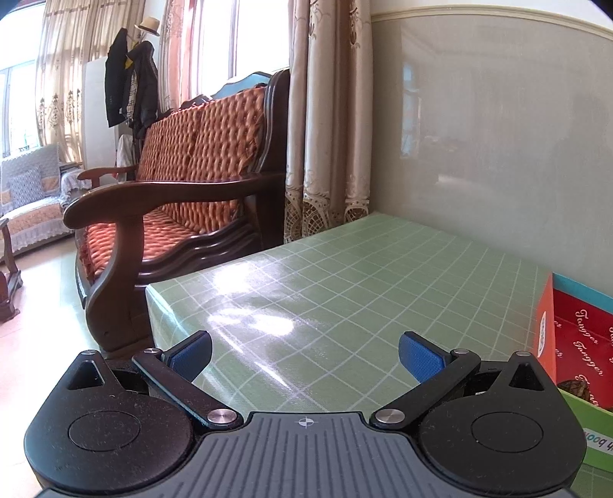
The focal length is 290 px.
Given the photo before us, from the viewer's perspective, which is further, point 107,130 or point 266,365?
point 107,130

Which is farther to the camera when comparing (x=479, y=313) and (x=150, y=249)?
(x=150, y=249)

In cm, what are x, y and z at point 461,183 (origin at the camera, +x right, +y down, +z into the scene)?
(33.8, -17.6, 54.0)

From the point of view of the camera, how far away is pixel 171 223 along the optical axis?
1124 millimetres

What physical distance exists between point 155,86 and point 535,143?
7.140ft

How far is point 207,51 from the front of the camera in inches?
50.35

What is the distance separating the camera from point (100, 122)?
2.008m

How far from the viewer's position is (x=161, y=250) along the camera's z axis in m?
0.728

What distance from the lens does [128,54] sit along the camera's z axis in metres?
1.426

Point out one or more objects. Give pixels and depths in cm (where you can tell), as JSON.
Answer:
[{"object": "wooden sofa", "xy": [184, 184], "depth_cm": 56.9}, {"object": "green checked tablecloth", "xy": [345, 276], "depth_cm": 37.1}, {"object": "box", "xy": [582, 337]}, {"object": "brown fruit", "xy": [577, 391]}]

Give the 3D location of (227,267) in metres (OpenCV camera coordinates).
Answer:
(-0.107, 0.004, 0.378)

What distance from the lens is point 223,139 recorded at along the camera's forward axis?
2.851ft

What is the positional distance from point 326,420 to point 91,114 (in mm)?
3226

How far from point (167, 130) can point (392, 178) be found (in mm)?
1256

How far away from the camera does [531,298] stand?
0.320 m

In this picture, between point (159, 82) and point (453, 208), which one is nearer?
point (453, 208)

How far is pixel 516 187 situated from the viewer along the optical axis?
1.479 ft

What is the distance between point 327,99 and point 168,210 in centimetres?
97.1
